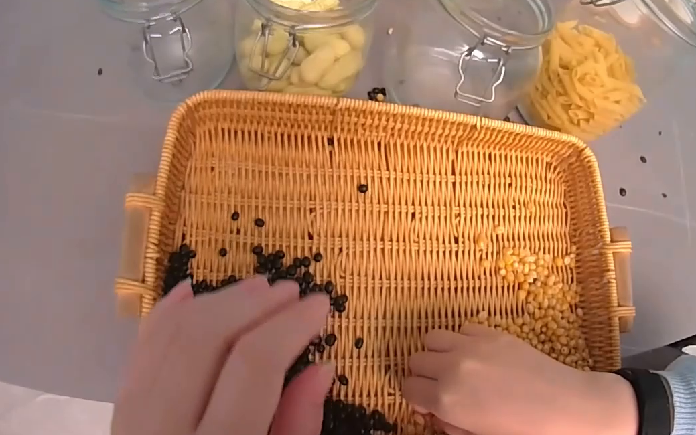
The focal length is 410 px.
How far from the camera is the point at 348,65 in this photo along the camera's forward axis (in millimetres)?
296

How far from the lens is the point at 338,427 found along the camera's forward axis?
0.25 metres

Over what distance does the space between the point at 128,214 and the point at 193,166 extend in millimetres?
83

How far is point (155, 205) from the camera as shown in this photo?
241 mm

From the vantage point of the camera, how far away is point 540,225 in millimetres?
335

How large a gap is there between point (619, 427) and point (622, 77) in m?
0.30

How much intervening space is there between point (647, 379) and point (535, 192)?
0.21m

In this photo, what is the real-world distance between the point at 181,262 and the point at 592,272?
1.076 ft

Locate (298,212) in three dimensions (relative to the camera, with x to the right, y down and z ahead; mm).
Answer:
(-37, -3, 306)

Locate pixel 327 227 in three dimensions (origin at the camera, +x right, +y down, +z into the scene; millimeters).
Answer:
(-15, 7, 306)

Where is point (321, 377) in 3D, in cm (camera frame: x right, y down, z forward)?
(-1.0, 5.2, 12.7)

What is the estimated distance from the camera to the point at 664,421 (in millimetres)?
155

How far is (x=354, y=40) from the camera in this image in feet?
1.01

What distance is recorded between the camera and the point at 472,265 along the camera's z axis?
315mm

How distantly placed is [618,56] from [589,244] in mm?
182

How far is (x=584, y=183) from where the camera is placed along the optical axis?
32.5cm

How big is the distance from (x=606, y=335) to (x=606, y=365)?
26mm

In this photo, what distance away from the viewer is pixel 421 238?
316mm
